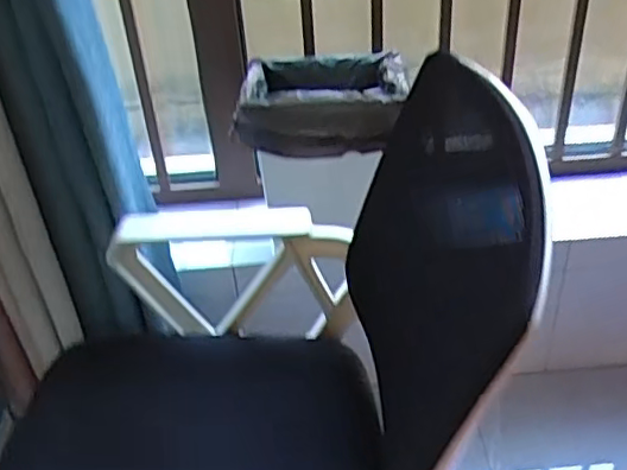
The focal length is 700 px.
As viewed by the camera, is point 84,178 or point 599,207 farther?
point 599,207

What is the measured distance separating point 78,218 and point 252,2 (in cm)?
73.2

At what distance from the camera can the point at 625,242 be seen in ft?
3.880

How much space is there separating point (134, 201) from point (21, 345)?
0.956ft

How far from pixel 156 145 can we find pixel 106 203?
0.459m

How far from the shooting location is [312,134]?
3.494 feet

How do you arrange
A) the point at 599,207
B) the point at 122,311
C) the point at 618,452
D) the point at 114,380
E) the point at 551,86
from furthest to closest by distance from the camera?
the point at 551,86 → the point at 618,452 → the point at 599,207 → the point at 122,311 → the point at 114,380

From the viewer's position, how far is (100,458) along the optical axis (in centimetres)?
89.6

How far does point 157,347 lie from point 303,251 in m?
0.261

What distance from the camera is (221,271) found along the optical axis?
1240mm

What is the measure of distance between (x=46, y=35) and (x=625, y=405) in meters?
1.285

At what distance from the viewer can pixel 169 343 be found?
39.07 inches

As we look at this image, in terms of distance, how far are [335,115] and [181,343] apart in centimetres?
40.2

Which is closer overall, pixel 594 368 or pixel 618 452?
pixel 594 368

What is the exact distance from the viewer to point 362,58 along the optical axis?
1.132 metres

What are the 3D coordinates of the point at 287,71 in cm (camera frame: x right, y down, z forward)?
(-4.3, -27.4, 116.4)

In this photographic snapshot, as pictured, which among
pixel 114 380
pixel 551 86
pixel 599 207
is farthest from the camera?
pixel 551 86

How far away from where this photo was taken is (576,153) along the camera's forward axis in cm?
130.8

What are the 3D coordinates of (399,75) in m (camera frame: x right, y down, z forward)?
(0.133, -0.248, 1.072)

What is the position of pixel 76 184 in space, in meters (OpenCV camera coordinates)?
(-0.331, -0.071, 0.992)

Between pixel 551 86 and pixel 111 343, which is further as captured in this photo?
pixel 551 86

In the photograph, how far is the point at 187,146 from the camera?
2189mm

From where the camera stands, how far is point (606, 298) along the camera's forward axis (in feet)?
4.032
